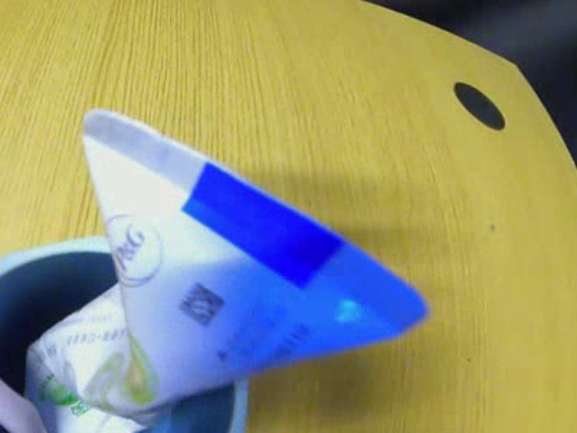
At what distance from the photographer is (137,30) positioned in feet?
1.028

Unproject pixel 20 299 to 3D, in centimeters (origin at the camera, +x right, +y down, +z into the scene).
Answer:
(-7.2, 2.5, 10.8)

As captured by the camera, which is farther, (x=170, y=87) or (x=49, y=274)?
(x=170, y=87)

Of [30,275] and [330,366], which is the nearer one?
[30,275]

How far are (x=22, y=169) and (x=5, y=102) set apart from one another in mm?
64

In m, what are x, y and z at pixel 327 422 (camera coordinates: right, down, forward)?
(0.027, 0.107, 0.207)

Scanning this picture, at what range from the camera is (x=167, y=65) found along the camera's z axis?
0.298 metres

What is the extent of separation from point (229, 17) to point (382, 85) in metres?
0.132

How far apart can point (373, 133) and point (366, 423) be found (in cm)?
20.6

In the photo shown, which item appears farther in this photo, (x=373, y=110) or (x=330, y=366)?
(x=373, y=110)

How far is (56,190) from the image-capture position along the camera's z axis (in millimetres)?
218

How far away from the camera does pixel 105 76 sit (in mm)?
276

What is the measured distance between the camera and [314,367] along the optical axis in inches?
8.57

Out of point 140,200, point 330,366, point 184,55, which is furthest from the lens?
point 184,55

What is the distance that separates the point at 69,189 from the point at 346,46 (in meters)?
0.279

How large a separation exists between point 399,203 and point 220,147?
11.8cm

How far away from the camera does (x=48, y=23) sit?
296mm

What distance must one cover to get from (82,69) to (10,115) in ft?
0.211

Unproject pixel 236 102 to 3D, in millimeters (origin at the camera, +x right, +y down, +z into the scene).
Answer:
(-28, -82, 294)

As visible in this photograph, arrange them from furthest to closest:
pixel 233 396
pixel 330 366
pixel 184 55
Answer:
1. pixel 184 55
2. pixel 330 366
3. pixel 233 396

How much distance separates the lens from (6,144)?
0.734 feet

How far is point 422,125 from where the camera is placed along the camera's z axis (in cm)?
35.1

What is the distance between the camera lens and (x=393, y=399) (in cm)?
22.7
